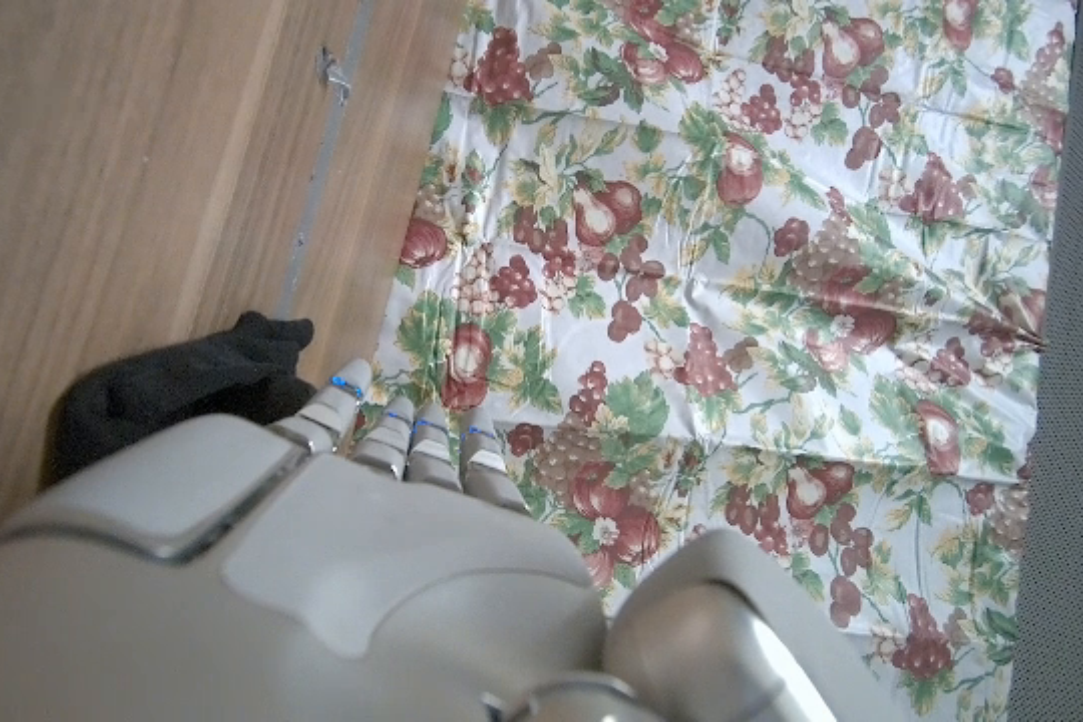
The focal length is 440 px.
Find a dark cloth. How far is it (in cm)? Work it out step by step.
Pixel: (221, 374)
Edges: (54, 423), (297, 357)
Size in pixels = √((297 - 54)² + (423 - 357)²) = 252 px
True size ≈ 9.2 cm
Depth = focal length × true size / size in pixels = 440 × 9.2 / 252 = 16.1 cm
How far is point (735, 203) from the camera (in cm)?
54.9
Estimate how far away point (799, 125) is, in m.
0.595
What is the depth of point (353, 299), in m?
0.376
